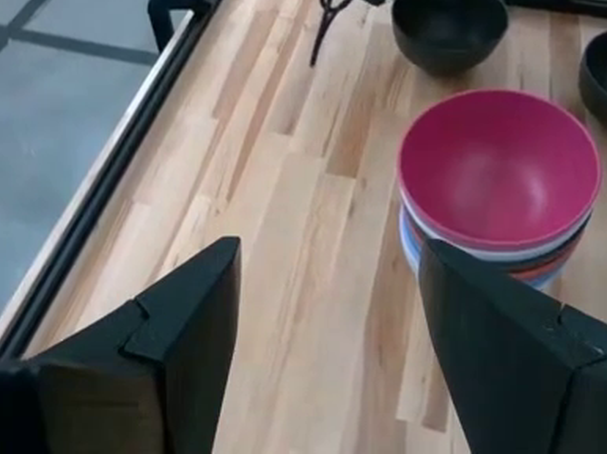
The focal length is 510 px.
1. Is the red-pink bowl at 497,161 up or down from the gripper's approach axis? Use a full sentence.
In the gripper's frame, the vertical direction toward the red-pink bowl at 497,161 is down.
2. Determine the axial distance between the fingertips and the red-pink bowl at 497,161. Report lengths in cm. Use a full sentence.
The remaining forward travel before the fingers are even with the red-pink bowl at 497,161 is 35.3 centimetres.
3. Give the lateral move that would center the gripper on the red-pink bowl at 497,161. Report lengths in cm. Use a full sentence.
To be in line with the red-pink bowl at 497,161, the fingertips should slide 17.9 centimetres right.
